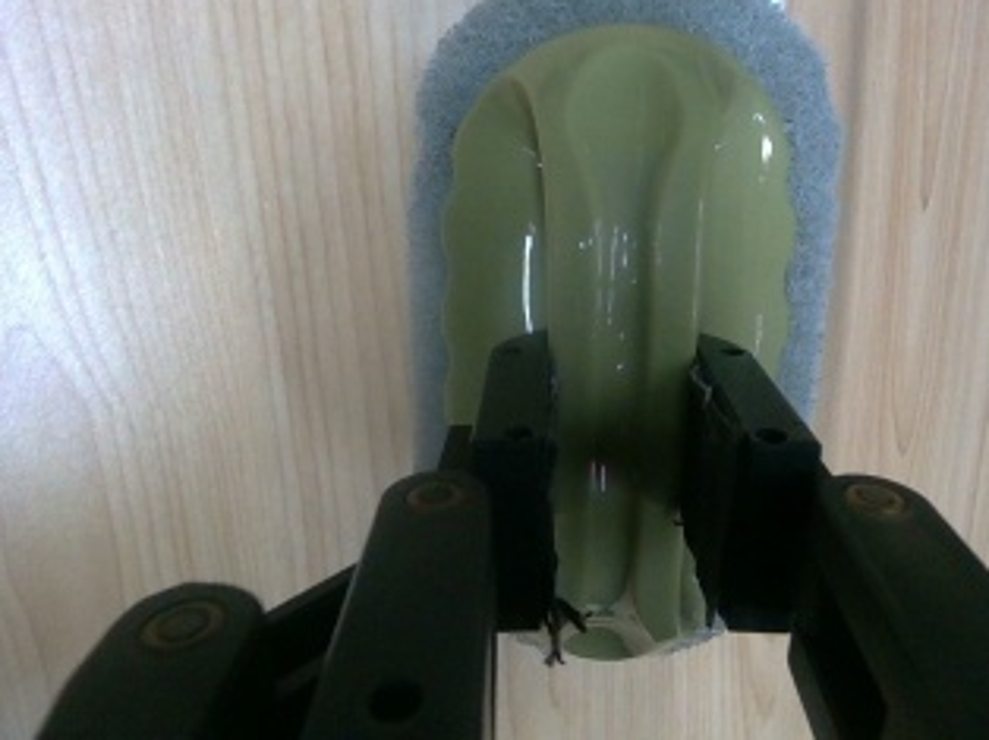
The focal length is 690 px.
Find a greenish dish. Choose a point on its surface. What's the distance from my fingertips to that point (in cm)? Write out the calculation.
Where the fingertips would meet: pixel (601, 401), depth ≈ 11.2 cm
Greenish dish: pixel (618, 225), depth ≈ 8.9 cm
Ahead = object depth - fingertip depth = 8.9 - 11.2 = -2.3 cm
Right of the fingertips ≈ 0.1 cm
Down from the fingertips ≈ -2.4 cm
Straight-line distance = √(ahead² + right² + down²) = √((-2.3)² + 0.1² + (-2.4)²) = 3.3 cm
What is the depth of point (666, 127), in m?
0.088
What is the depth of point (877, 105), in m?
0.233
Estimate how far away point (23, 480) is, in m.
0.159
